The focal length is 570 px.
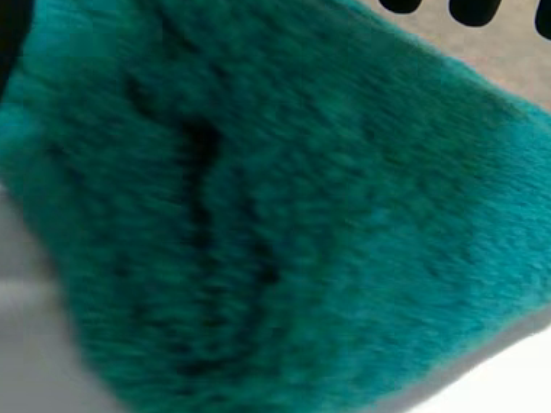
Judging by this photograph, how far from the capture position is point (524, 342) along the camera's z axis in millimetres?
180

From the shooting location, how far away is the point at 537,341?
0.610 ft

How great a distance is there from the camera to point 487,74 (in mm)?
678

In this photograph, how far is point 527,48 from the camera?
2.121 ft

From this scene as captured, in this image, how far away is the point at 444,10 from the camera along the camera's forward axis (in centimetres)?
71.3

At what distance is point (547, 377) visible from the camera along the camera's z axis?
0.553 feet
